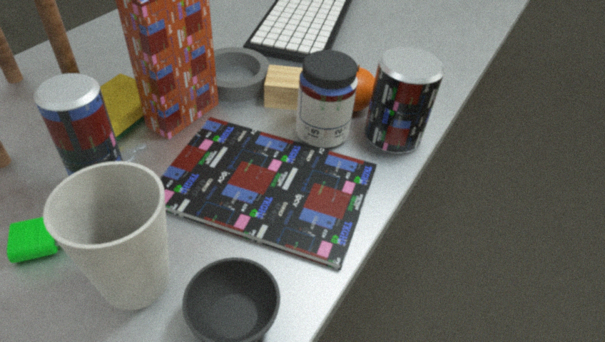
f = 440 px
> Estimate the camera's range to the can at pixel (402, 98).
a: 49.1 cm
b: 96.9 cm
a
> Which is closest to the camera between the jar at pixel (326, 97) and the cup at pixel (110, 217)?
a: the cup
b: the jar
a
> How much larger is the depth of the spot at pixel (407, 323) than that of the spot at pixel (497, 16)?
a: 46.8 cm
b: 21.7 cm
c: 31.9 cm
a
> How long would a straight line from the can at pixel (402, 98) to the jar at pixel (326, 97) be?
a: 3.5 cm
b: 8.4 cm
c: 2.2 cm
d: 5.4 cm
b
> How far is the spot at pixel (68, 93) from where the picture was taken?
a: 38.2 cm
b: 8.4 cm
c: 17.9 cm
a
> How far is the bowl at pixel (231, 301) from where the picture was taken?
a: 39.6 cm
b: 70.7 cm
a
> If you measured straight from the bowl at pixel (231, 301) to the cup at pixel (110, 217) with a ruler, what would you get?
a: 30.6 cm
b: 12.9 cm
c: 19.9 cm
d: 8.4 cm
b
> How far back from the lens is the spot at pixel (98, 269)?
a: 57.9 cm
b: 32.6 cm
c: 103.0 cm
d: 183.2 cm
b
